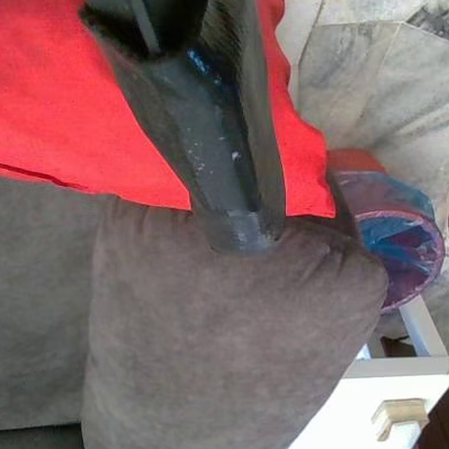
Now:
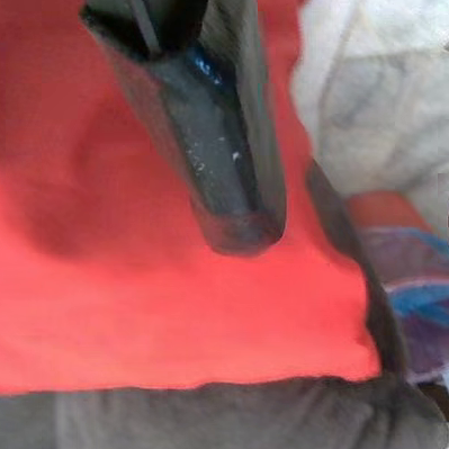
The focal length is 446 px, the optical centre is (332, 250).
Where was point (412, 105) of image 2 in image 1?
[378, 70]
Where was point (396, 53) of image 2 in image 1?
[364, 23]
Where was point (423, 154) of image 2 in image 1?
[388, 116]
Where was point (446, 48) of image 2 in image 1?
[406, 21]
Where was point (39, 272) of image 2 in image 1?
[119, 96]
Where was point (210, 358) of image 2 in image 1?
hidden
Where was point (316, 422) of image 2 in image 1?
[289, 248]
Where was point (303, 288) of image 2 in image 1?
[282, 136]
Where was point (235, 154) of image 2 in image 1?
on the gripper
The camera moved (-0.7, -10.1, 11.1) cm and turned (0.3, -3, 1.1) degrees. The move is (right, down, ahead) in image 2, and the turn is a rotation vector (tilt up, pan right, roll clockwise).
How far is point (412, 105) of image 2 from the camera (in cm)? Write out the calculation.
In image 1: (378, 70)
Lens distortion: small
Without the rotation = (378, 70) rotated by (-0.3, 3, -1.1) degrees = (398, 70)
Parallax in y = 70 − 105 = -35 px
Pixels from centre = 70 − 250 = -180 px
Depth = (focal length × move down − pixels from centre × move ahead) ÷ parallax = (446 × (-10.1) − (-180) × 11.1) ÷ (-35) = (-4504.6 − (-1998)) ÷ (-35) = -2506.6 ÷ (-35) = 71.6 cm
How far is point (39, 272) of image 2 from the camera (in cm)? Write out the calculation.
In image 1: (119, 96)
Lens distortion: small
Without the rotation = (119, 96) rotated by (-0.3, 3, -1.1) degrees = (145, 106)
Parallax in y = 106 − 272 = -166 px
Pixels from centre = 106 − 250 = -144 px
Depth = (focal length × move down − pixels from centre × move ahead) ÷ parallax = (446 × (-10.1) − (-144) × 11.1) ÷ (-166) = (-4504.6 − (-1598.4)) ÷ (-166) = -2906.2 ÷ (-166) = 17.5 cm
